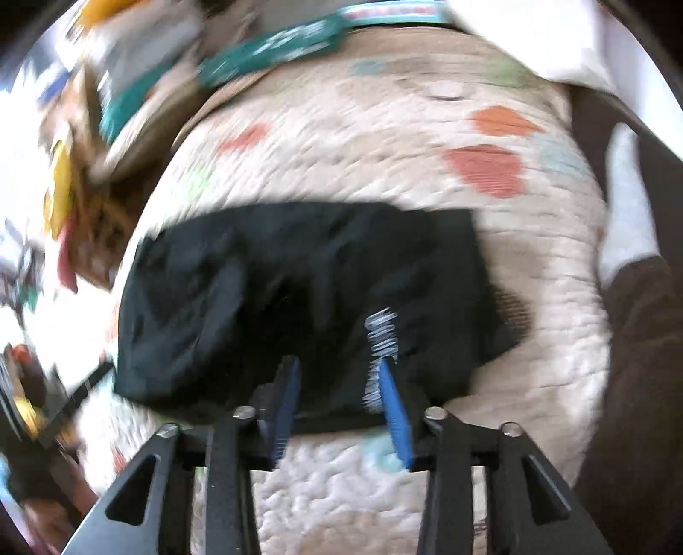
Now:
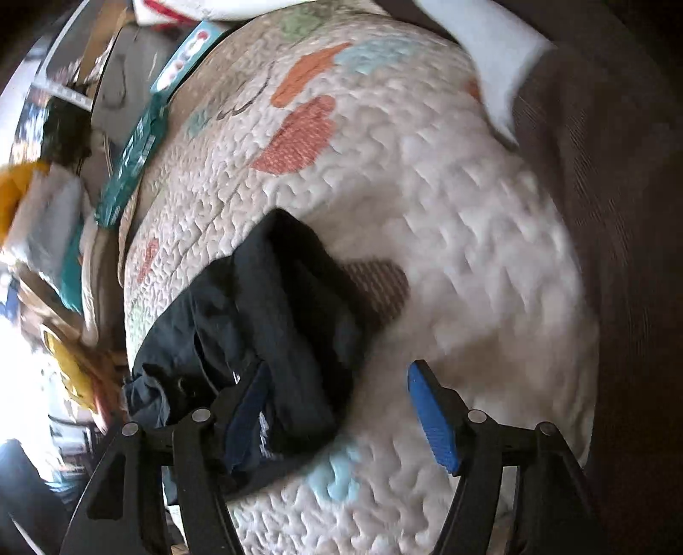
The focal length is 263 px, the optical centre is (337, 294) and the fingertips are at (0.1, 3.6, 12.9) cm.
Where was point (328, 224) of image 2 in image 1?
[494, 249]
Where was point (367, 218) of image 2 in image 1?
[522, 267]
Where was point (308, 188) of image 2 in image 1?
[485, 212]
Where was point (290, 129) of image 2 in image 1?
[483, 155]
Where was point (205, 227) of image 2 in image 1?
[355, 158]
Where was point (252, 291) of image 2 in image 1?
[450, 259]
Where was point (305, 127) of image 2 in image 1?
[497, 165]
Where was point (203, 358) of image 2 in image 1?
[337, 275]
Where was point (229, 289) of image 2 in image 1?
[426, 242]
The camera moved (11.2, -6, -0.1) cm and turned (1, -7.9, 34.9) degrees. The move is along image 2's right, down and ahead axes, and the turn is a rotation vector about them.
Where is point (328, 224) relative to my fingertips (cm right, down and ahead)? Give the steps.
In image 1: (494, 249)
Lens distortion: too large to triangulate
Estimated depth ≈ 16.5 cm
Right of the camera = (x − centre x) × depth / focal length = (328 − 337) × 16.5 / 263 = -0.6 cm
Down from the camera = (y − centre y) × depth / focal length = (224 − 294) × 16.5 / 263 = -4.4 cm
Offset = (right, down, depth) − fingertips = (-0.6, -4.4, 16.5) − (0.1, 3.6, 12.9) = (-0.7, -8.0, 3.6) cm
Would closing now pinch that exact spot? no
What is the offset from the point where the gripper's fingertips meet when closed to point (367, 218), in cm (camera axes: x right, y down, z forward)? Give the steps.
In image 1: (522, 267)
Lens distortion: too large to triangulate
Estimated depth ≈ 15.0 cm
Right of the camera = (x − centre x) × depth / focal length = (367 − 337) × 15.0 / 263 = 1.7 cm
Down from the camera = (y − centre y) × depth / focal length = (218 − 294) × 15.0 / 263 = -4.3 cm
Offset = (right, down, depth) − fingertips = (1.7, -4.3, 15.0) − (0.1, 3.6, 12.9) = (1.6, -7.9, 2.1) cm
Would closing now pinch that exact spot? no
